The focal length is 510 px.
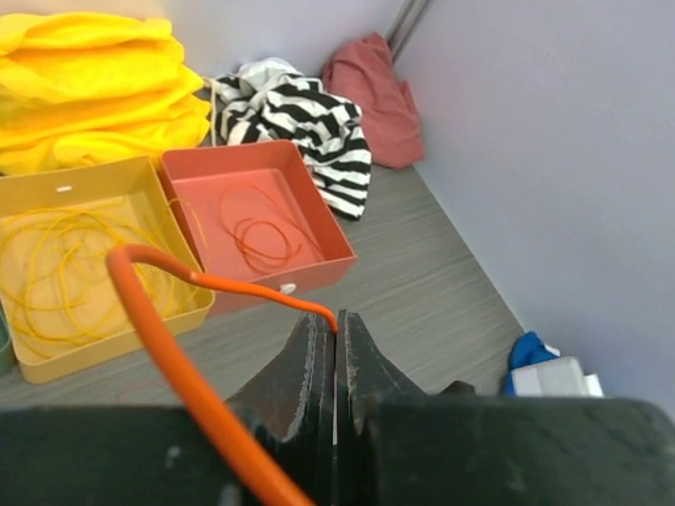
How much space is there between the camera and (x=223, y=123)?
719mm

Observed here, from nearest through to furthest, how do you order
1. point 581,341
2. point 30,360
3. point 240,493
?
1. point 240,493
2. point 30,360
3. point 581,341

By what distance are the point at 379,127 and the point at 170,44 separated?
0.340 m

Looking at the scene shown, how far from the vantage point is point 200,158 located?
0.640 m

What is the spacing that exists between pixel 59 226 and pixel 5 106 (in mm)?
131

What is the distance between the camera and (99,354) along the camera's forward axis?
0.486m

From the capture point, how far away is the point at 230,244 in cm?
64.0

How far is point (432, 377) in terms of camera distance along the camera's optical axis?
65.6 cm

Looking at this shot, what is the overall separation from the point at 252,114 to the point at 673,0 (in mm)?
519

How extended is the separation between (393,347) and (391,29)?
0.547 metres

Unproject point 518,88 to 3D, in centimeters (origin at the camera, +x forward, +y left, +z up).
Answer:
(73.2, -26.1, 23.7)

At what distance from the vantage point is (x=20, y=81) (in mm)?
500

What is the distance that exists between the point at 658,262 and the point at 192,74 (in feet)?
2.065

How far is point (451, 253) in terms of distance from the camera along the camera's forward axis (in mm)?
791

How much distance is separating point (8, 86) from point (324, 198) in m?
0.386

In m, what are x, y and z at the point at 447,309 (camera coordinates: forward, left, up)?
(0.726, -0.156, -0.081)

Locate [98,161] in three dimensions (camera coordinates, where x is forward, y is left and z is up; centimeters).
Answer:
(56.6, 26.3, 10.1)

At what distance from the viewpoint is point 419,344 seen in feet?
2.211

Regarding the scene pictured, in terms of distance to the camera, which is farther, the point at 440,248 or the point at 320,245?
the point at 440,248

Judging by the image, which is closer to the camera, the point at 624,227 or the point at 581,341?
the point at 624,227

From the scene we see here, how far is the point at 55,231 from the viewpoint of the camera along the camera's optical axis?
0.560m

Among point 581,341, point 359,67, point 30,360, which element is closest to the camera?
point 30,360

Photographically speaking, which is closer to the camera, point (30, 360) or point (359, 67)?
point (30, 360)
